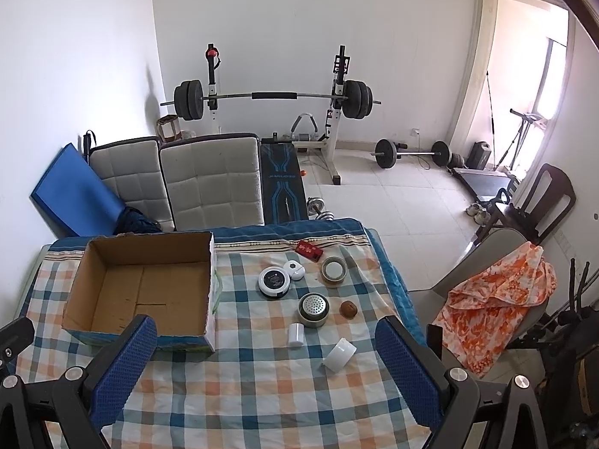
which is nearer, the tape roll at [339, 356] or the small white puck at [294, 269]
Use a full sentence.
In the depth comparison of the tape roll at [339, 356] and the small white puck at [294, 269], the closer one is the tape roll.
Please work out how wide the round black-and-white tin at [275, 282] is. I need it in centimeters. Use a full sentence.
Measured across, the round black-and-white tin at [275, 282] comes to 8.0 centimeters.
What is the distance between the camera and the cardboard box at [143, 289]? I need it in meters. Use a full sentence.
Measured from the camera, the cardboard box at [143, 289] is 0.617 meters away.
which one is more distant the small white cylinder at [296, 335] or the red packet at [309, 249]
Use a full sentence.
Checking the small white cylinder at [296, 335] against the red packet at [309, 249], the farther from the camera turns out to be the red packet.
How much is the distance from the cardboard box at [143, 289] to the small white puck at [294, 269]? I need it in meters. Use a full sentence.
The real-world distance between the cardboard box at [143, 289] and the small white puck at [294, 269] is approximately 0.385 meters.
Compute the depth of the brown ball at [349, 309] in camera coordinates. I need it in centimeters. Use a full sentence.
Relative to the camera, the brown ball at [349, 309] sits at a depth of 56.6 centimeters.
